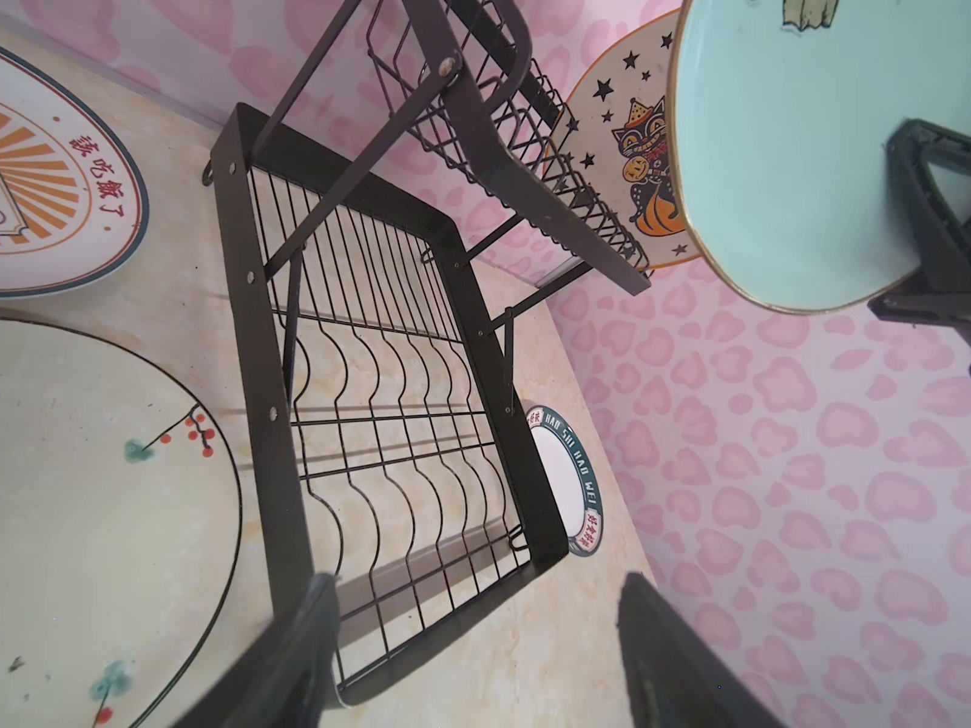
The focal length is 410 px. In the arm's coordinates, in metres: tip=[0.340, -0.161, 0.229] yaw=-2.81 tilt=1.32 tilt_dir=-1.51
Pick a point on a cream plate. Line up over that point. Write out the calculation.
Cream plate: at (75, 532)
Going straight down, the gripper lands at: (158, 687)
Offset right in the image ≈ -0.061 m
Offset up in the image ≈ 0.056 m
Image right, in the arm's axes = (cos(yaw), sin(yaw)) = (cos(-2.81), sin(-2.81)) = (-0.946, -0.326)
Image up, in the arm's axes = (-sin(yaw), cos(yaw)) = (0.326, -0.946)
Move = offset right × image right + offset up × image up = -0.061 × (-0.946, -0.326) + 0.056 × (0.326, -0.946) = (0.076, -0.033) m
Goal = tip + move = (0.340, -0.161) + (0.076, -0.033) = (0.416, -0.194) m
Length of the move = √(0.076² + (-0.033)²) = 0.083 m
Lined up before moving (within 0.02 m)? 0.083 ≥ 0.02, so no
